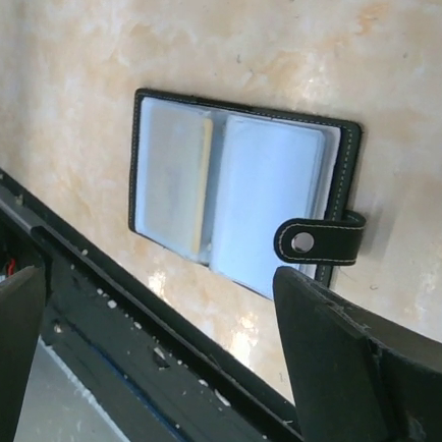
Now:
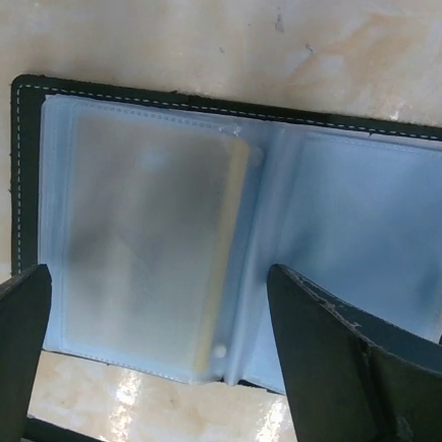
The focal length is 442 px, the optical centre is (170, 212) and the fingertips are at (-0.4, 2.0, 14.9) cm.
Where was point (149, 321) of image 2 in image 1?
[174, 220]
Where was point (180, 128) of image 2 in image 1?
[189, 114]
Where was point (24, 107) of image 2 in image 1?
[138, 103]
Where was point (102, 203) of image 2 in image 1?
[159, 152]
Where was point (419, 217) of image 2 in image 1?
[294, 169]
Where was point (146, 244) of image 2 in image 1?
[174, 175]
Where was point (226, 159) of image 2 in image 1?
[203, 129]
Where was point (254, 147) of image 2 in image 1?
[217, 123]
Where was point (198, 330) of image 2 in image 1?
[194, 229]
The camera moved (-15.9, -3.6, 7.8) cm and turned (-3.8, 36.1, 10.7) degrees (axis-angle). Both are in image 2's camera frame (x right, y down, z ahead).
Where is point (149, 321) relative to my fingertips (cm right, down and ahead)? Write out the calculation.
Match in image 1: (174, 220)
Lens distortion: small
Corrected for the turn = (174, 220) rotated by (3.8, -36.1, -10.7) degrees = (-146, 218)
Shift in x = -146 − 149 = -295 px
Pixels from centre = -146 − 170 = -316 px
Depth = (focal length × move right − pixels from centre × move ahead) / shift = (442 × (-15.9) − (-316) × 7.8) / (-295) = (-7027.8 − (-2464.8)) / (-295) = -4563 / (-295) = 15.5 cm
Right of the camera = (x − centre x) × depth / focal length = (149 − 170) × 15.5 / 442 = -0.7 cm
Down from the camera = (y − centre y) × depth / focal length = (321 − 212) × 15.5 / 442 = 3.8 cm
From the fingertips = (right, down, depth) − fingertips = (-0.7, 3.8, 15.5) − (-0.4, 2.0, 14.9) = (-0.3, 1.8, 0.6) cm
Between the fingers? maybe
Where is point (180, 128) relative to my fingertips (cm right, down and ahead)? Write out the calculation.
Match in image 1: (189, 114)
Lens distortion: small
Corrected for the turn = (189, 114) rotated by (3.8, -36.1, -10.7) degrees = (-155, 85)
Shift in x = -155 − 180 = -335 px
Pixels from centre = -155 − 170 = -325 px
Depth = (focal length × move right − pixels from centre × move ahead) / shift = (442 × (-15.9) − (-325) × 7.8) / (-335) = (-7027.8 − (-2535)) / (-335) = -4492.8 / (-335) = 13.4 cm
Right of the camera = (x − centre x) × depth / focal length = (180 − 170) × 13.4 / 442 = 0.3 cm
Down from the camera = (y − centre y) × depth / focal length = (128 − 212) × 13.4 / 442 = -2.5 cm
From the fingertips = (right, down, depth) − fingertips = (0.3, -2.5, 13.4) − (-0.4, 2.0, 14.9) = (0.7, -4.5, -1.5) cm
Between the fingers? no
